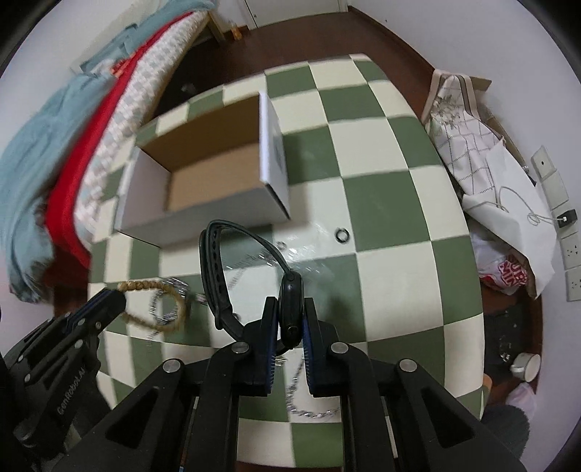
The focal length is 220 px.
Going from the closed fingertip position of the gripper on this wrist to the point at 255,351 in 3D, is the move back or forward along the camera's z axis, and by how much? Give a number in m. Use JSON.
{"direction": "back", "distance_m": 0.053}

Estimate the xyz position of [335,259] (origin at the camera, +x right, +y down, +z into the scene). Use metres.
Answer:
(0.042, 0.011, 0.200)

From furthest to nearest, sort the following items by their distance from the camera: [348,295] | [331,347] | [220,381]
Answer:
[348,295], [331,347], [220,381]

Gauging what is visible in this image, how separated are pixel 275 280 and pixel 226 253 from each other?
0.06 m

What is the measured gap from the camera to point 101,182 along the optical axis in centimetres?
37.5

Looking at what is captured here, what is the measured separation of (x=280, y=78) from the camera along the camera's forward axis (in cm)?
28.7

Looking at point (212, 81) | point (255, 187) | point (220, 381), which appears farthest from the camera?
point (212, 81)

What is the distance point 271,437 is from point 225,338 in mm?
119

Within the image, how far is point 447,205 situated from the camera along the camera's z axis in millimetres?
184

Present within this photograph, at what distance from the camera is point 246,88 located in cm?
29.9

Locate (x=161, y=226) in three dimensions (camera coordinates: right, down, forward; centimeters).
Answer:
(-12.7, -2.0, 19.7)

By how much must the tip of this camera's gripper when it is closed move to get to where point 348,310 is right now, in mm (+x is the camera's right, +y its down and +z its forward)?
(51, 19, 57)

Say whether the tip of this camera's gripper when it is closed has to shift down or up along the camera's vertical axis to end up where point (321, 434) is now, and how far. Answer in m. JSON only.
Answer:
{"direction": "down", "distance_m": 0.145}

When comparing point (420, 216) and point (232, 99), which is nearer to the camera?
point (420, 216)

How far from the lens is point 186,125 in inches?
8.32

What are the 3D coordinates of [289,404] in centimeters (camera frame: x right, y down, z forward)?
(0.1, 14.9, 17.4)

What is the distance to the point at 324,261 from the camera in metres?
0.20

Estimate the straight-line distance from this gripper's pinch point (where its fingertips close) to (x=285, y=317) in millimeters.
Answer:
30

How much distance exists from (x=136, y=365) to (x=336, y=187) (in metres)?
0.34

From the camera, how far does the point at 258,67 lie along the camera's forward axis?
101.8 cm

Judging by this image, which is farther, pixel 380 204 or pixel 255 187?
pixel 380 204

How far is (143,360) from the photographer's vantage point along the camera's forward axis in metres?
0.22

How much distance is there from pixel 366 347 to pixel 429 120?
649mm

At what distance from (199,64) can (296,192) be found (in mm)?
1887

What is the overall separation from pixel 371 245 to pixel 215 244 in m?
0.14

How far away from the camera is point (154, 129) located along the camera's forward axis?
13.47 inches

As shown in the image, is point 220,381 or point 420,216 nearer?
point 220,381
